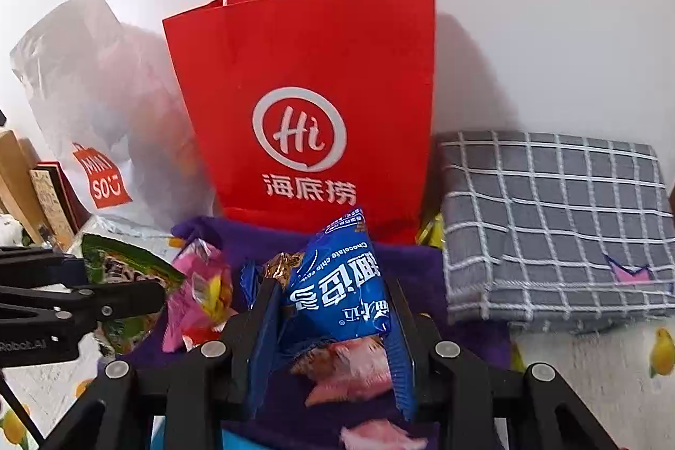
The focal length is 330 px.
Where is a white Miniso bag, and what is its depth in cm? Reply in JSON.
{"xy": [119, 132], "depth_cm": 28.2}
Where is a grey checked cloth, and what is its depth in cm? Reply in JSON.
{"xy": [560, 235], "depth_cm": 28.0}
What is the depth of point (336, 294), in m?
0.105
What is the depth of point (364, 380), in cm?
20.8
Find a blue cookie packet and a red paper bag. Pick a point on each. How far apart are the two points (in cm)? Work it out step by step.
Blue cookie packet: at (334, 299), depth ≈ 10.5 cm
Red paper bag: at (307, 89), depth ≈ 24.6 cm
Offset in the image plane ≈ 12.4 cm
Depth offset = 24.6 − 10.5 = 14.1 cm
Straight-line distance = √(offset in the image plane² + depth offset²) = √(12.4² + 14.1²) = 18.8 cm
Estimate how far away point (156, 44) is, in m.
0.365
